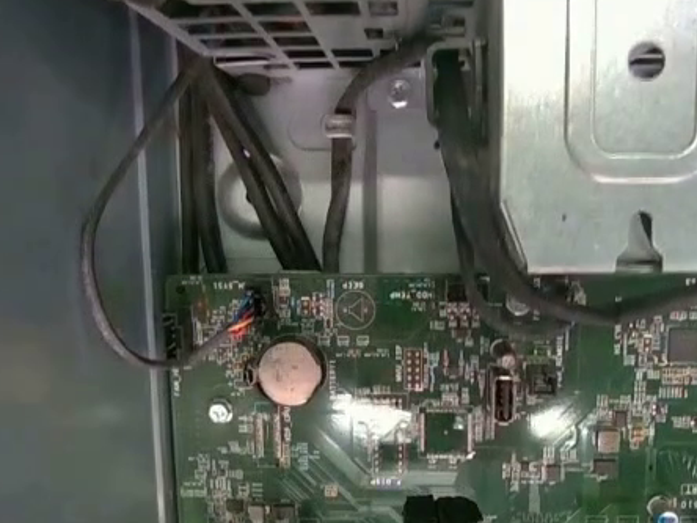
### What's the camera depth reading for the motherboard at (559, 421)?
From where the picture was taken, the motherboard at (559, 421) is about 190 millimetres away.

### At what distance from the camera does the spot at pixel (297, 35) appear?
The distance between the lens and the spot at pixel (297, 35) is 156 millimetres.

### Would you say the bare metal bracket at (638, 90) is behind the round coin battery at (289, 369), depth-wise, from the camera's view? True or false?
false

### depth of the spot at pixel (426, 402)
The z-distance from the camera to the spot at pixel (426, 402) is 195 millimetres.

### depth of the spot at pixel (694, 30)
From where the picture was taken, the spot at pixel (694, 30) is about 100 millimetres away.

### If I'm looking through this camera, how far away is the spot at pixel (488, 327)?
From where the picture was taken, the spot at pixel (488, 327) is about 190 millimetres away.

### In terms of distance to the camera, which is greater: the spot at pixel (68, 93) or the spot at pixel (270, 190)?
Of the spot at pixel (68, 93) and the spot at pixel (270, 190), the more distant from the viewpoint is the spot at pixel (270, 190).

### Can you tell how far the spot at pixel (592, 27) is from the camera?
From the lens, the spot at pixel (592, 27) is about 103 millimetres away.

